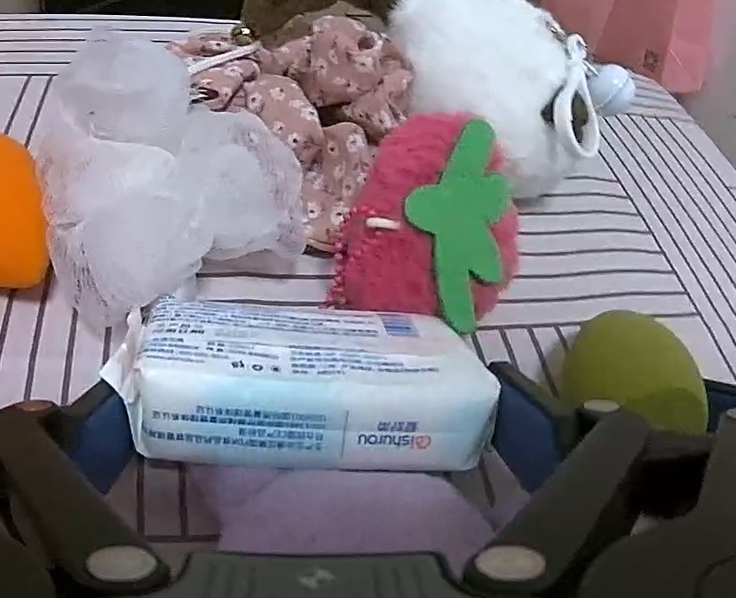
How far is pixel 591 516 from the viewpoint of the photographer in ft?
0.236

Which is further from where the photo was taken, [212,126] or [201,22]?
[201,22]

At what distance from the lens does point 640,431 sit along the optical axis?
9.7 cm

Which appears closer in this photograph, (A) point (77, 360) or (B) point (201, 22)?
(A) point (77, 360)

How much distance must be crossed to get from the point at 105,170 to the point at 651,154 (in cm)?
25.3

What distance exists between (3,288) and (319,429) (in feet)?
0.352

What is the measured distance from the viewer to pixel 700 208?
274 mm

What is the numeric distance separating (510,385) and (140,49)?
12.4 cm

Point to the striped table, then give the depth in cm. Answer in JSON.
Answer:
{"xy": [659, 237], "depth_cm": 25.2}

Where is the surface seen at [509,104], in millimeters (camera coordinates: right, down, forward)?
(46, -61, 203)

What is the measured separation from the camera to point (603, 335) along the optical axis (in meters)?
0.172

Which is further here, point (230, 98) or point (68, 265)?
point (230, 98)

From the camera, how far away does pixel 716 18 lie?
70.6cm

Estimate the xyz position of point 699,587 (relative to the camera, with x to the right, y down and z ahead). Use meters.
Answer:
(0.033, 0.030, 0.056)

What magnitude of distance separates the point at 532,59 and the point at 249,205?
108 millimetres

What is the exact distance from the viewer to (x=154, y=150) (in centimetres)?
15.6

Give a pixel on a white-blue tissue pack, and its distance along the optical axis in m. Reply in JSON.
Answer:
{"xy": [314, 389], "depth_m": 0.127}

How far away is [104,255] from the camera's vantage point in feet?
0.504

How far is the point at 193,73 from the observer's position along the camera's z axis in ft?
0.671
